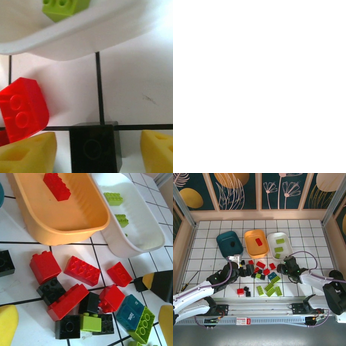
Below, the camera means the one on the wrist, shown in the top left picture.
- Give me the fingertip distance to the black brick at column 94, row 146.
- 5mm
